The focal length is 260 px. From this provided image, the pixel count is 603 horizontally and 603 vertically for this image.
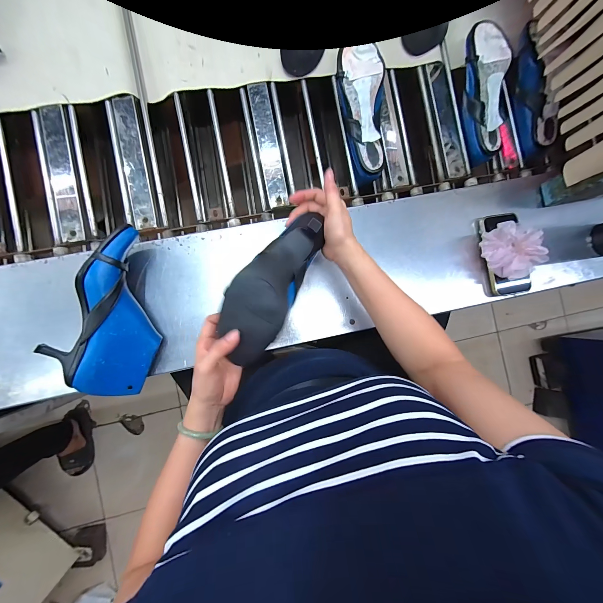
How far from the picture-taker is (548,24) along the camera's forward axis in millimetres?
486

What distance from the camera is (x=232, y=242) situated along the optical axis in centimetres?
49.8

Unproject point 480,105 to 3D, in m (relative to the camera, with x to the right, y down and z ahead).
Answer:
(0.373, -0.409, 0.552)

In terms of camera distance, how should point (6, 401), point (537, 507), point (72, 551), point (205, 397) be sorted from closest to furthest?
point (537, 507)
point (205, 397)
point (6, 401)
point (72, 551)

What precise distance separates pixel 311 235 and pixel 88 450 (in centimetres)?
139.3

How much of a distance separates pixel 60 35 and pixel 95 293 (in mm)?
550

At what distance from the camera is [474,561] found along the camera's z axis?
6.27 inches

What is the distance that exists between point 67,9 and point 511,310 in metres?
1.894

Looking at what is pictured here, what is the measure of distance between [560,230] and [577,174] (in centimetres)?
17.2

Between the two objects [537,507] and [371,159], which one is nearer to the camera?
[537,507]

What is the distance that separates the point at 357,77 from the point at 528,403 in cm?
170.6

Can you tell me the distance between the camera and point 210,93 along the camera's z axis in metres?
0.550

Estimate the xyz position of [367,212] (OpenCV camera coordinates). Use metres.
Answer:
(0.133, -0.177, 0.528)

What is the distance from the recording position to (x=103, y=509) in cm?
114.4

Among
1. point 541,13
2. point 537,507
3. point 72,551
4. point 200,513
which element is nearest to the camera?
point 537,507

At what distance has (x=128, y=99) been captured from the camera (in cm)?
52.9

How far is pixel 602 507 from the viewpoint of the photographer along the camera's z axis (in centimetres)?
16.2

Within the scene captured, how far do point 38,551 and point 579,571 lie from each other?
157.1 cm

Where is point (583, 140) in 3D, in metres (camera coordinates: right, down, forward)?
(0.500, -0.285, 0.468)

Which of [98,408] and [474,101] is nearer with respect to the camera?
[474,101]

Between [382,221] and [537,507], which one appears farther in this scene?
[382,221]

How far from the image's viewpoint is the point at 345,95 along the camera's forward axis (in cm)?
50.0

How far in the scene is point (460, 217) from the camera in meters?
0.558
